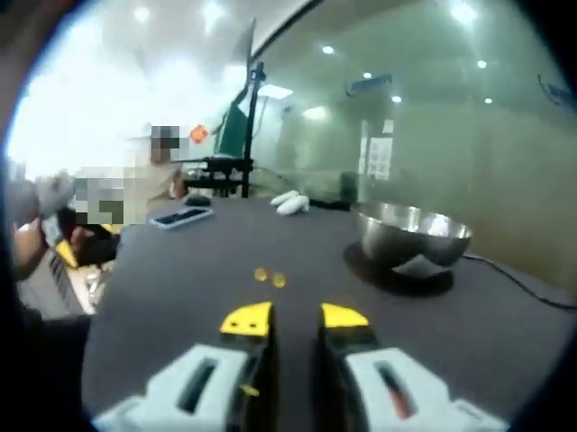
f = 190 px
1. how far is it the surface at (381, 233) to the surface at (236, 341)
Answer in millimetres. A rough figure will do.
around 184 millimetres
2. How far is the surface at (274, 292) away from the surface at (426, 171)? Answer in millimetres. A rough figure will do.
around 554 millimetres
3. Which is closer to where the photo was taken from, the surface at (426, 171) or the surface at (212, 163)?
the surface at (426, 171)
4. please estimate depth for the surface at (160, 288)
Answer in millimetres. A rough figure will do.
around 164 millimetres
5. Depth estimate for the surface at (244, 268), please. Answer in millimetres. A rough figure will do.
around 241 millimetres
